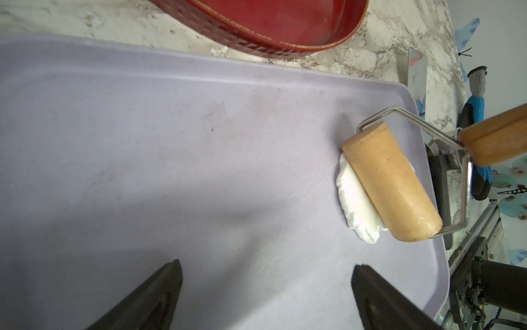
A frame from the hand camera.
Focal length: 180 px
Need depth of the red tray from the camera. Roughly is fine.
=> Approximately 0.16 m.
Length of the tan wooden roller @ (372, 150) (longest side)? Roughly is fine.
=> Approximately 0.10 m.
